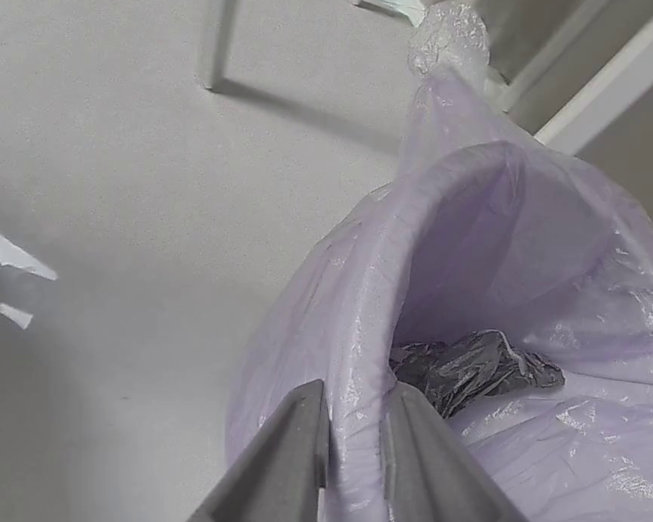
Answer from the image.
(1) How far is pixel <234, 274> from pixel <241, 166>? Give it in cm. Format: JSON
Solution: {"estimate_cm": 12.1}
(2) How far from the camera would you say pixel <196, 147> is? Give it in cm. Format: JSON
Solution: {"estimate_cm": 39.2}
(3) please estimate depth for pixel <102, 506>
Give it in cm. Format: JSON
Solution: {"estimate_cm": 25.0}
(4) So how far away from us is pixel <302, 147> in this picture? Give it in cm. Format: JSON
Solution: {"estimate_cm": 43.8}
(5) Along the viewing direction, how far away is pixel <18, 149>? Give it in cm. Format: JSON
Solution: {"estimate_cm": 32.0}
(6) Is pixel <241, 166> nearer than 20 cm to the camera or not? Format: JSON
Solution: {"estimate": false}
